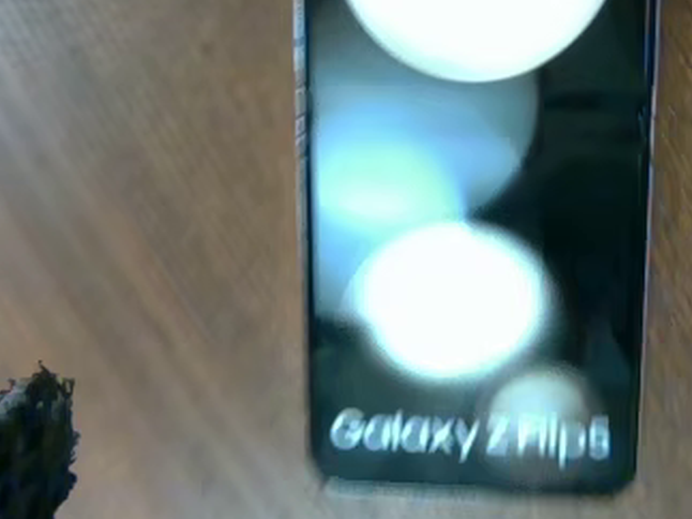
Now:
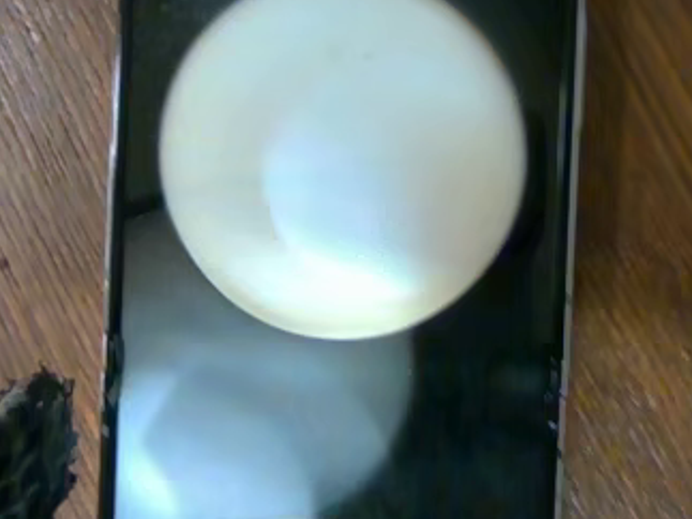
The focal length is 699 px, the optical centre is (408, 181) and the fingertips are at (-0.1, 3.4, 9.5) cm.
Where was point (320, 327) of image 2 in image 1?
[464, 73]
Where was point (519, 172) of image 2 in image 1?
out of view
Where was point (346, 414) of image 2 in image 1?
[486, 139]
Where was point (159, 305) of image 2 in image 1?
[341, 63]
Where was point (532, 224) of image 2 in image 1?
out of view
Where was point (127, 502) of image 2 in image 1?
[324, 224]
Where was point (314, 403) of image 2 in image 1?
[461, 131]
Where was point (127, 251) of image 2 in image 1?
[313, 24]
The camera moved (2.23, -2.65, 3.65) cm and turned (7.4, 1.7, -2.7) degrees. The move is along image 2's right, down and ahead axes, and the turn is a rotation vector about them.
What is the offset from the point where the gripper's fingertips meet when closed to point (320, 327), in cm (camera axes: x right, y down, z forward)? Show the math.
Same point in image 1: (464, 73)
Lens distortion: small
Corrected for the turn = (464, 73) rotated by (-7.4, -1.7, 2.7) degrees = (445, 166)
Shift in y = 166 - 327 = -161 px
Pixels from centre = 166 - 181 = -15 px
Depth = (focal length * move down - pixels from centre * move ahead) / shift = (699 * (-2.65) - (-15) * 3.65) / (-161) = (-1852.35 - (-54.75)) / (-161) = -1797.6 / (-161) = 11.2 cm
Right of the camera = (x - centre x) * depth / focal length = (320 - 408) * 11.2 / 699 = -1.4 cm
Down from the camera = (y - centre y) * depth / focal length = (327 - 181) * 11.2 / 699 = 2.3 cm
From the fingertips = (right, down, depth) - fingertips = (-1.4, 2.3, 11.2) - (-0.1, 3.4, 9.5) = (-1.3, -1.1, 1.7) cm
Between the fingers? no
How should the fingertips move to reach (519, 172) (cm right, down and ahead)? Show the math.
Same point in image 1: out of view, so can't triangulate
Depth: about 11.0 cm
Right of the camera = (x - centre x) * depth / focal length = (519 - 408) * 11.0 / 699 = 1.7 cm
Down from the camera = (y - centre y) * depth / focal length = (172 - 181) * 11.0 / 699 = -0.1 cm
From the fingertips = (right, down, depth) - fingertips = (1.7, -0.1, 11.0) - (-0.1, 3.4, 9.5) = (1.8, -3.5, 1.5) cm
Between the fingers? no
